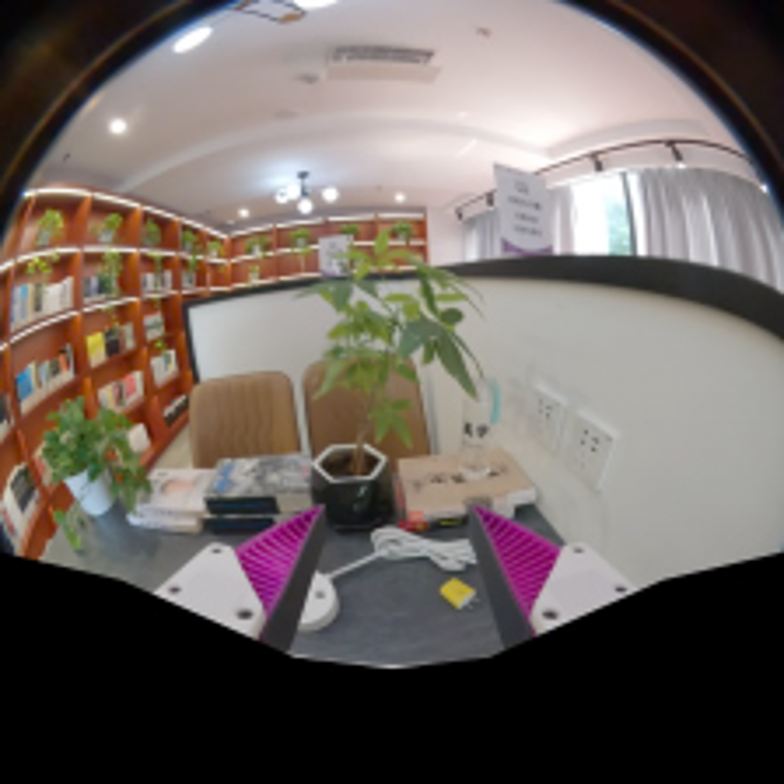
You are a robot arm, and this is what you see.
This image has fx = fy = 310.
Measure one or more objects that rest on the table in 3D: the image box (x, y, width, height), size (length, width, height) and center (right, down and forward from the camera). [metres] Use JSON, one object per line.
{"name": "yellow object", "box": [441, 578, 35, 31], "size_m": [0.044, 0.026, 0.019], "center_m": [0.089, 0.280, 0.345]}

